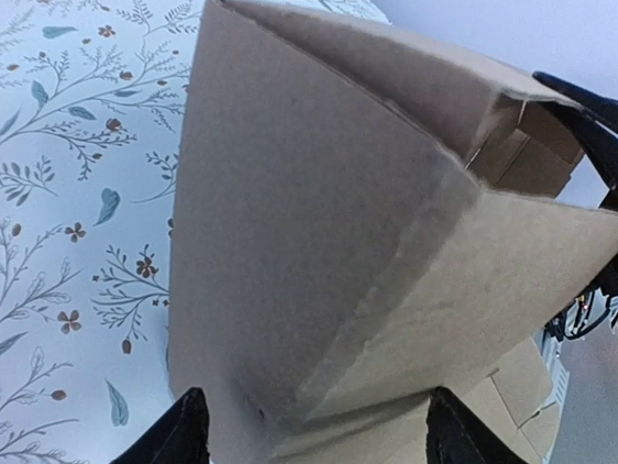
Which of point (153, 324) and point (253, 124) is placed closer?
point (253, 124)

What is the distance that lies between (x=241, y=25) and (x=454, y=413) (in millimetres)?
96

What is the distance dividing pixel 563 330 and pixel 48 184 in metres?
0.594

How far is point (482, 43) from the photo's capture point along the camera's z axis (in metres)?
0.560

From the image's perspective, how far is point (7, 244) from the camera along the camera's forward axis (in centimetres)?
17.2

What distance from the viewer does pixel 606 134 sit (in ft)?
0.339

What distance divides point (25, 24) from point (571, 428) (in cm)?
75.8

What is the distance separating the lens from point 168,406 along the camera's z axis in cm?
18.8

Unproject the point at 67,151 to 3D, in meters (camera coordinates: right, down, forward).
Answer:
(-0.163, -0.053, 0.214)

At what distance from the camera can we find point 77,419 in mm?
158

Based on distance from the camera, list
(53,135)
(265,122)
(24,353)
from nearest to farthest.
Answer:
(265,122)
(24,353)
(53,135)

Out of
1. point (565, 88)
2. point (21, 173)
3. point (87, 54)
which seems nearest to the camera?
point (565, 88)

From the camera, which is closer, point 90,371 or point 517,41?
point 90,371

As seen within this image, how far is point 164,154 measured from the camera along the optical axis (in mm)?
253

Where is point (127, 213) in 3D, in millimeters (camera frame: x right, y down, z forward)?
(-117, -11, 222)

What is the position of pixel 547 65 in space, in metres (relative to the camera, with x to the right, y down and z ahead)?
(0.407, -0.282, 0.508)

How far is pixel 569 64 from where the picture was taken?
0.483 metres

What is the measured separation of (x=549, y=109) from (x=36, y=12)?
0.386m

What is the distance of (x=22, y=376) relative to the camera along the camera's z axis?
0.495 ft

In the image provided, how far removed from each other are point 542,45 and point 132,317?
68.4cm

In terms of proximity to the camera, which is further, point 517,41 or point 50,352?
point 517,41

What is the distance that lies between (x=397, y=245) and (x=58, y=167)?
0.241 m

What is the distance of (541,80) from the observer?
0.380 ft
